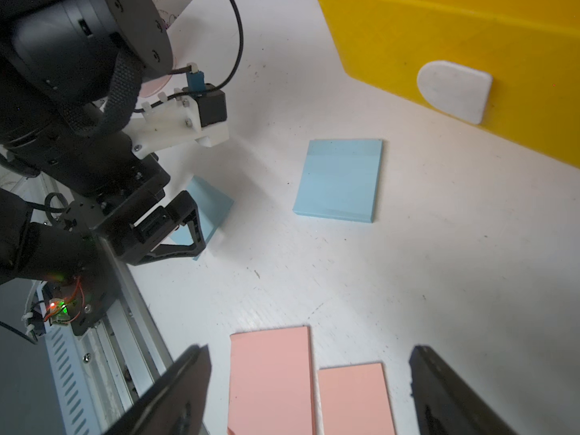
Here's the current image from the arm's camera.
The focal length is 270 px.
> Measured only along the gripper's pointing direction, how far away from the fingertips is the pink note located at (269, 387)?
3.0 inches
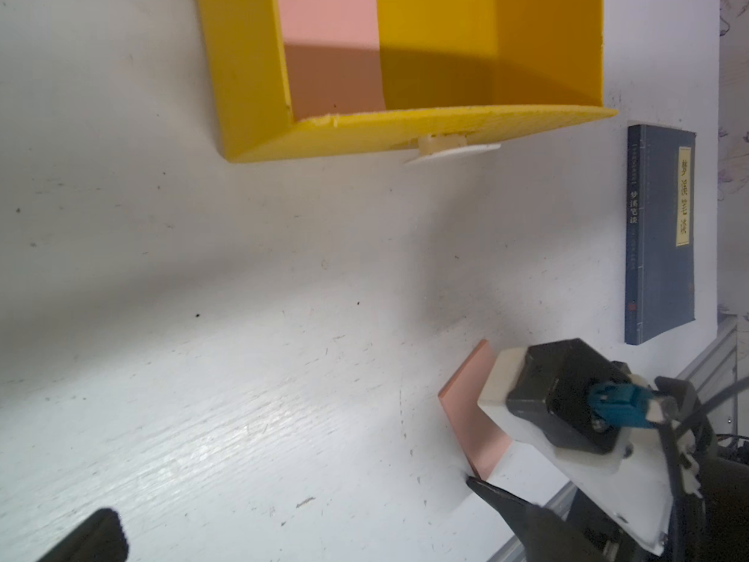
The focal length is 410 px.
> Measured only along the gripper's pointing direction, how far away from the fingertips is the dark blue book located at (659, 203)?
12.5 inches
